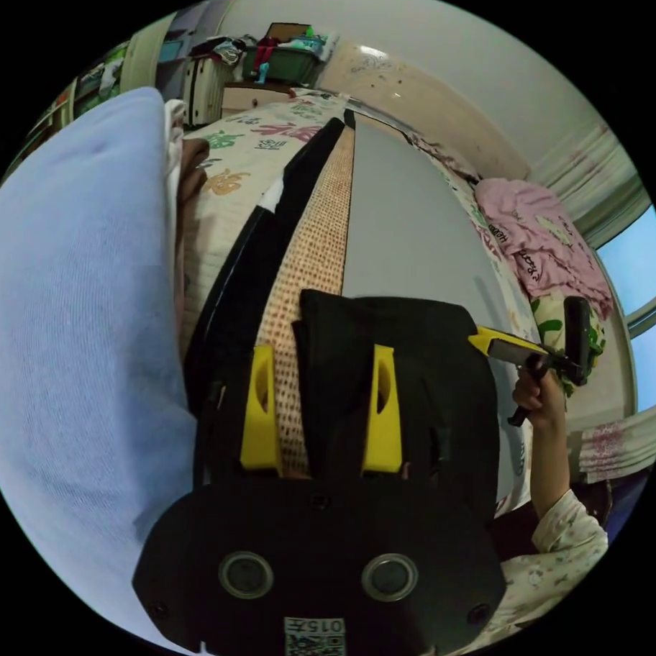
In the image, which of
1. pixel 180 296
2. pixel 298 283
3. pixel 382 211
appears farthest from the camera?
pixel 382 211

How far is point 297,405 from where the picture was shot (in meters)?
0.165

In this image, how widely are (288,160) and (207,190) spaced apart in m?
0.175

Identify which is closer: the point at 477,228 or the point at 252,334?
the point at 252,334

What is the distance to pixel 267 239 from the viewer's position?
8.80 inches

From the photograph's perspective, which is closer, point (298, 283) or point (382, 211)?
point (298, 283)

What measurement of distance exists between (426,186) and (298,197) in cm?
54.0

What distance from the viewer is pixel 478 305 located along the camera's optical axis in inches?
13.96

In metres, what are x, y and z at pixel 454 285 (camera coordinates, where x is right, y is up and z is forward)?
(0.242, 0.084, 0.339)

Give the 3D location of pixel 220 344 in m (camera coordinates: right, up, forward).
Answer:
(-0.096, -0.014, 0.165)

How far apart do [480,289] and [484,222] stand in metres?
0.693

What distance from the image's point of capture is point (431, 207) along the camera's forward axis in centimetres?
46.3

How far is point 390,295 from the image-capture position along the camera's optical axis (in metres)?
0.258

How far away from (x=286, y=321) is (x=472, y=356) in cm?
27.4

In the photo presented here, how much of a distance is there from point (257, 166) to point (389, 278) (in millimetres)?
300

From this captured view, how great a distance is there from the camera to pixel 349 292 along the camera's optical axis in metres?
0.236

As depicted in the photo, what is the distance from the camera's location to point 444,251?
0.377 meters

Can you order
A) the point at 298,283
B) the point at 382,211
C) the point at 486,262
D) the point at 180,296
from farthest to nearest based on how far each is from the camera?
the point at 486,262
the point at 382,211
the point at 298,283
the point at 180,296

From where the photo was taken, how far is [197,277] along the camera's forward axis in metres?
0.183

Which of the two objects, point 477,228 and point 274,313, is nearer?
point 274,313

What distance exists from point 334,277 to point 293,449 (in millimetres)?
189

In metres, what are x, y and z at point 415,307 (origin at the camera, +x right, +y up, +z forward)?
(0.118, 0.029, 0.259)

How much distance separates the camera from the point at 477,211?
78.5 cm
